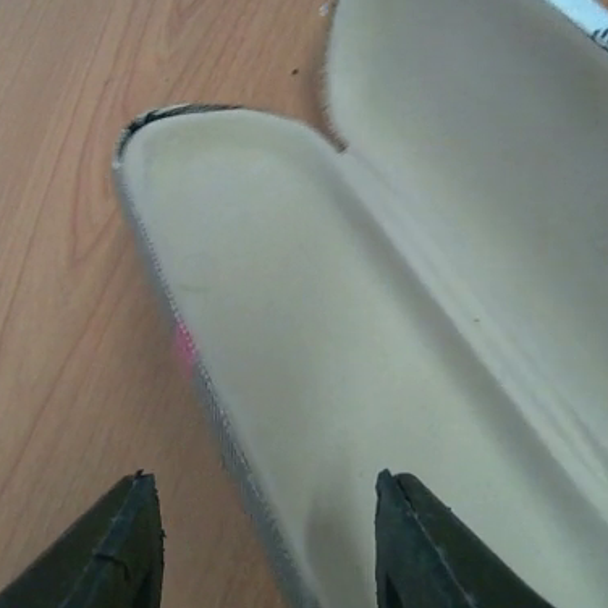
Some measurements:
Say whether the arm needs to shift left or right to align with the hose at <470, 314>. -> No hose in this image.
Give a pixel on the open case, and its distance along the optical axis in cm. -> <523, 249>, 13 cm
